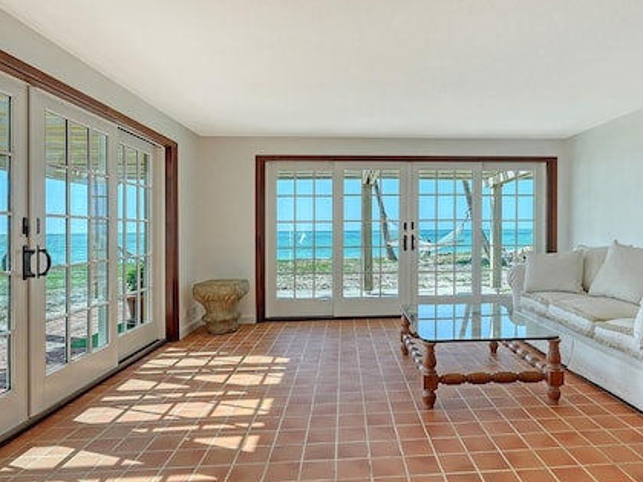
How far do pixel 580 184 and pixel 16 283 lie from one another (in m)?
5.32

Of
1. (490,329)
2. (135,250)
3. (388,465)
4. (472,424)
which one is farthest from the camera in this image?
(135,250)

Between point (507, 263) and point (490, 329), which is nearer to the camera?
point (490, 329)

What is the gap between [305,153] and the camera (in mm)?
5432

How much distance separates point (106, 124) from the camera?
360 cm

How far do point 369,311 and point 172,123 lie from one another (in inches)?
118

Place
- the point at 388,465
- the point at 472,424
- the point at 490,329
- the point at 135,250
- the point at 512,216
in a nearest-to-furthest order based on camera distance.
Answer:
the point at 388,465
the point at 472,424
the point at 490,329
the point at 135,250
the point at 512,216

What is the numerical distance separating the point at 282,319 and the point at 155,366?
1931 millimetres

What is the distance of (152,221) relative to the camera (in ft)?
15.0

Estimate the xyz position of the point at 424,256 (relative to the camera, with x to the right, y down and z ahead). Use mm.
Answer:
(1279, 187, 5513)

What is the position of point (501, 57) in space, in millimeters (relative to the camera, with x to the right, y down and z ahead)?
(1140, -1162, 2769)

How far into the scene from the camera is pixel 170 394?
321 cm

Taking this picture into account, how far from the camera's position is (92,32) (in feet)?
8.80

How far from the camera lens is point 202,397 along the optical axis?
3.12 meters

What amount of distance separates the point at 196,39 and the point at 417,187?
338cm

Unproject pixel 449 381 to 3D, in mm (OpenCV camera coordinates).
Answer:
(800, 875, 2787)

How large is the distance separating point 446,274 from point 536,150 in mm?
1894

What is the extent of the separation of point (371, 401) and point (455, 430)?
0.62 metres

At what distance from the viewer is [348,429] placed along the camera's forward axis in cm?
252

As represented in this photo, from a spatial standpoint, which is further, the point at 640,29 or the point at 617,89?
the point at 617,89

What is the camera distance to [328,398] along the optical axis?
2.98 m

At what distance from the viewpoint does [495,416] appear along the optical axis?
2.58 metres

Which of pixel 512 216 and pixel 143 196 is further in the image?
pixel 512 216
